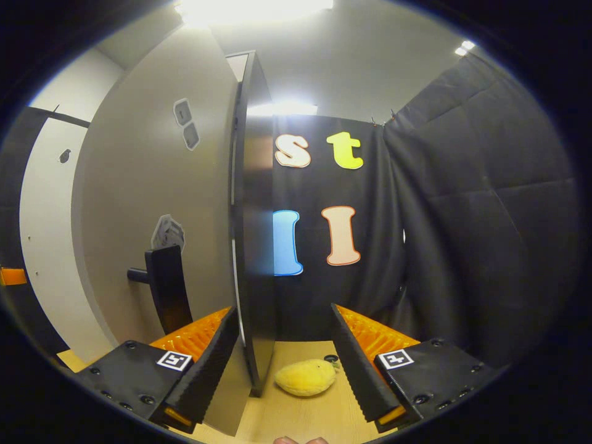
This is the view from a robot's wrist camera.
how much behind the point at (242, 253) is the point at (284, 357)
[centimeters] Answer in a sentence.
The point at (284, 357) is more remote from the camera than the point at (242, 253) by 31.4 cm.
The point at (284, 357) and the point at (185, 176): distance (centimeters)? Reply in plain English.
Straight-line distance, the point at (284, 357) to the point at (185, 176): 80.2 cm.
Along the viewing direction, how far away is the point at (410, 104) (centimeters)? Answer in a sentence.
The image puts the point at (410, 104) at a depth of 70.3 cm.
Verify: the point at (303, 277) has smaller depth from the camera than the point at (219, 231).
No.
